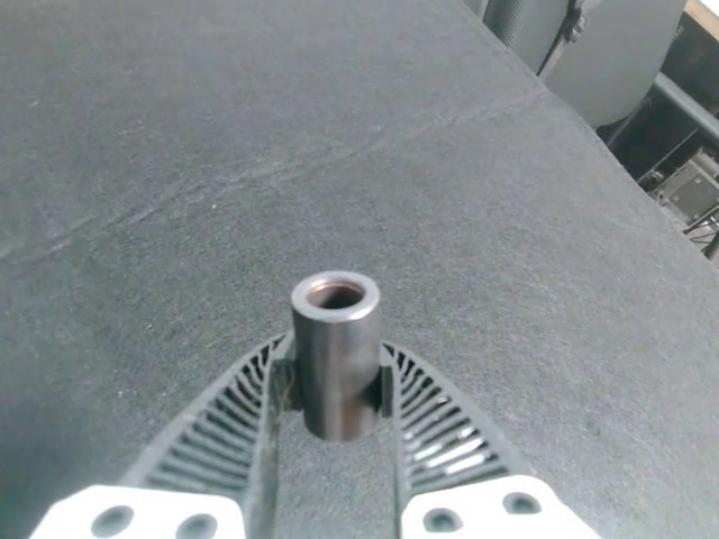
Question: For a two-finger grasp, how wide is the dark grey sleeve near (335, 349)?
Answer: about 2.0 cm

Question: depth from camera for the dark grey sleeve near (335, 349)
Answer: about 11.6 cm

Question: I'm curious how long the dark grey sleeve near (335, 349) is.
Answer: about 4.4 cm

